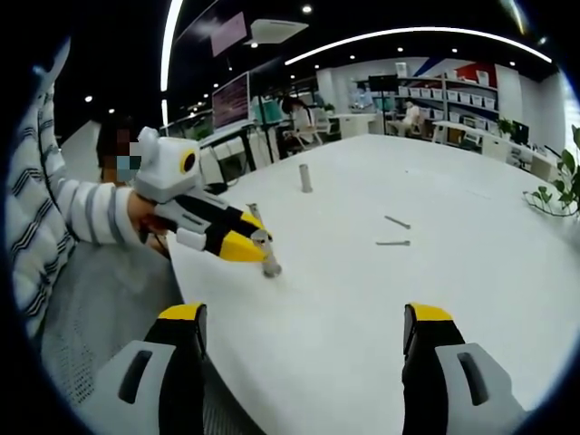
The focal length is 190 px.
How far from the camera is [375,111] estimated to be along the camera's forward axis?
3655 millimetres

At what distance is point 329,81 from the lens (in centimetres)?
475.9

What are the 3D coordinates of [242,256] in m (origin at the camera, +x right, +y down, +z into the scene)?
(-0.060, 0.036, 0.194)

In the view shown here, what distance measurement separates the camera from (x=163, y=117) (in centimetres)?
367.1

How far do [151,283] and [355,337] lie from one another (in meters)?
0.300

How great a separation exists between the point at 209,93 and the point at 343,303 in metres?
6.010

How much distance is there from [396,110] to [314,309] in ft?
17.495

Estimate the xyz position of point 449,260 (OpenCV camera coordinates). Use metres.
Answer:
(0.210, 0.053, 0.203)

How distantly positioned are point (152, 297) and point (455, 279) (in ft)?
1.370

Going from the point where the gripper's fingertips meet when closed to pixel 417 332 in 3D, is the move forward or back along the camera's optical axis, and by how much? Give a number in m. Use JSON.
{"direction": "back", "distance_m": 0.057}

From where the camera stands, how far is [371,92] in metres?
3.536

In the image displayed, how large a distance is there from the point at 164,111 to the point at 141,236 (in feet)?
18.819

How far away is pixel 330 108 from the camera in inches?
149.30

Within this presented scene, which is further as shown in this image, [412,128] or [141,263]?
[412,128]

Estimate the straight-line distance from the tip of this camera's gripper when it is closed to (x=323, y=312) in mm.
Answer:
78

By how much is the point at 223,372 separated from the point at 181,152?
0.231 metres

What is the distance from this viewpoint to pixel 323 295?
209mm

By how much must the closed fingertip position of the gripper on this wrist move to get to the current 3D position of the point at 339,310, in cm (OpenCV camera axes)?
(3.9, 3.3, 6.3)

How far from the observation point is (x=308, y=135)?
2.384 meters

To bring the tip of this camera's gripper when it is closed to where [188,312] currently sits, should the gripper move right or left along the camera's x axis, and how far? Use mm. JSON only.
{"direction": "left", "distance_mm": 62}

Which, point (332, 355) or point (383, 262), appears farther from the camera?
point (383, 262)

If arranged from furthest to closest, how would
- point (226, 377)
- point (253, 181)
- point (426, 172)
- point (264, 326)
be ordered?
point (253, 181) > point (426, 172) > point (264, 326) > point (226, 377)

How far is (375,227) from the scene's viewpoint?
0.297 m

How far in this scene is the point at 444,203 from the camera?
31.8cm

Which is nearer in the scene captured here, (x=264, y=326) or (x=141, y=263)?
(x=264, y=326)

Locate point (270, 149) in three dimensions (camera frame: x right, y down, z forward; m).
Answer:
(-0.321, -0.823, 2.037)

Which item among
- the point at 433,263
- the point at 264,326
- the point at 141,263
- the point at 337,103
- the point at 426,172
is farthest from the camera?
the point at 337,103
